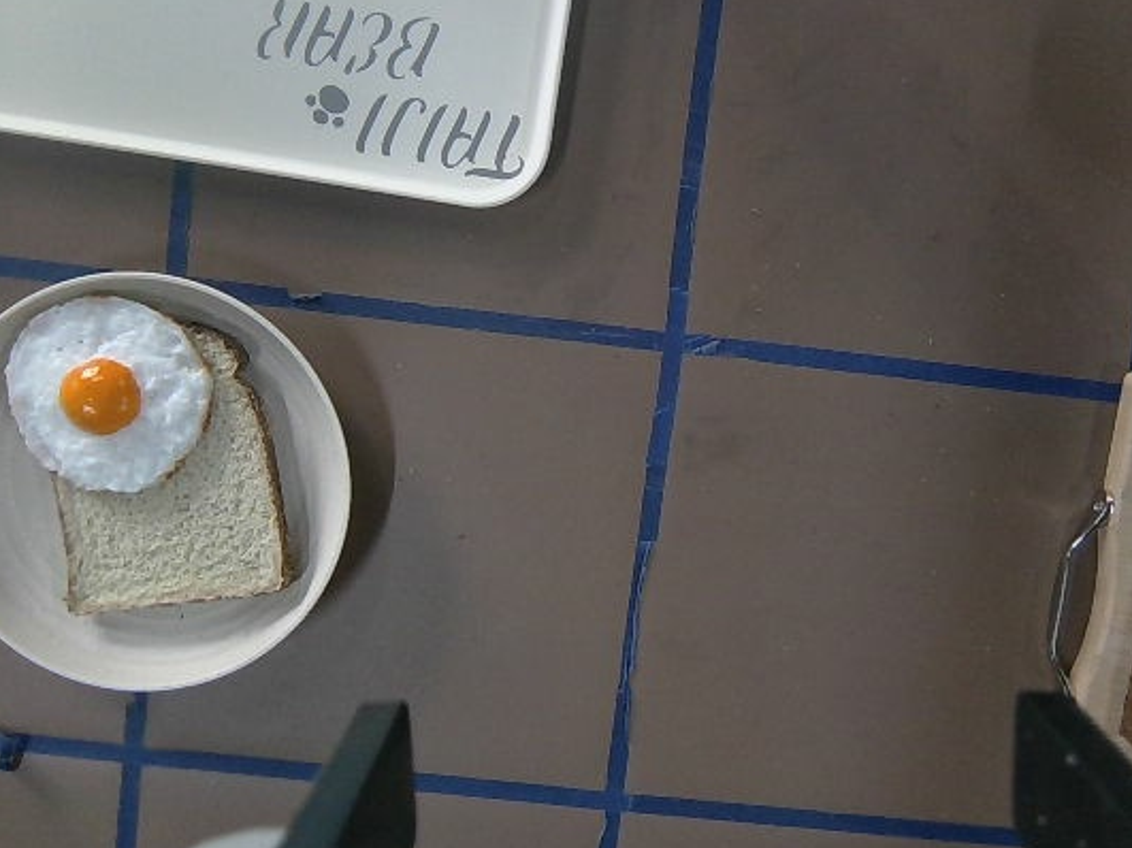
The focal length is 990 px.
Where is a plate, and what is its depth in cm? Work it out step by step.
Location: (5, 555)
Endpoints: (148, 273), (148, 689)
Apparent span = 689 − 273 = 416 px
True span ≈ 19.7 cm
Depth = focal length × true span ÷ apparent span = 990 × 19.7 ÷ 416 = 46.9 cm
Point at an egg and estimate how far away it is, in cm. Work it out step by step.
Location: (109, 382)
Endpoints: (13, 346), (196, 438)
Apparent span = √((196 − 13)² + (438 − 346)²) = 205 px
True span ≈ 9.3 cm
Depth = focal length × true span ÷ apparent span = 990 × 9.3 ÷ 205 = 44.9 cm
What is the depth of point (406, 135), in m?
0.475
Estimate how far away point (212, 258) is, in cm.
47.8
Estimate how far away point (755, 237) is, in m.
0.486
